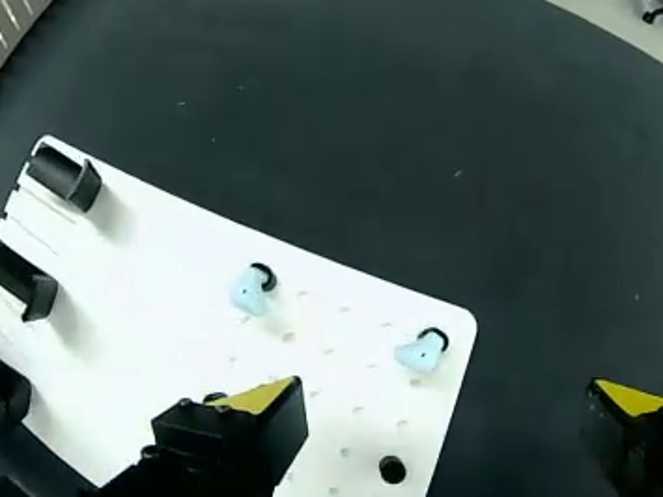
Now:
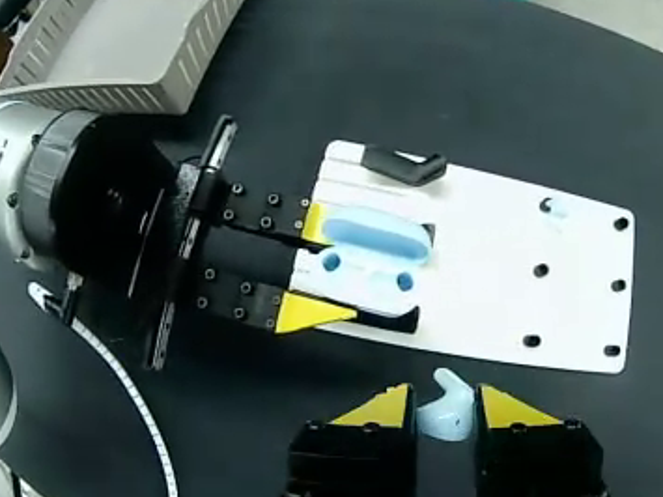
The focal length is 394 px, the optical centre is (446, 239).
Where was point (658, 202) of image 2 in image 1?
[557, 296]
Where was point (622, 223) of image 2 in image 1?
[437, 340]
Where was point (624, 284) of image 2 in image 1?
[407, 470]
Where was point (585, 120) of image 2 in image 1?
[432, 121]
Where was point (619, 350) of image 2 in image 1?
out of view
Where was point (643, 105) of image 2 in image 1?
[571, 111]
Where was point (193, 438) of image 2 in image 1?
out of view
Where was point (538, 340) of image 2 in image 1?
out of view
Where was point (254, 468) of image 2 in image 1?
out of view
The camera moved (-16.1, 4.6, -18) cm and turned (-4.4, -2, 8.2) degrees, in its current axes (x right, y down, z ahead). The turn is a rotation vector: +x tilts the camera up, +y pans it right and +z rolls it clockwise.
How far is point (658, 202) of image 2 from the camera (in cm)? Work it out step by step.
Same point in image 1: (557, 296)
Lens distortion: too large to triangulate
Depth ≈ 38.5 cm
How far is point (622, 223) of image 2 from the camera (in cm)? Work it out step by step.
Same point in image 1: (437, 340)
Lens distortion: too large to triangulate
Depth ≈ 35.5 cm
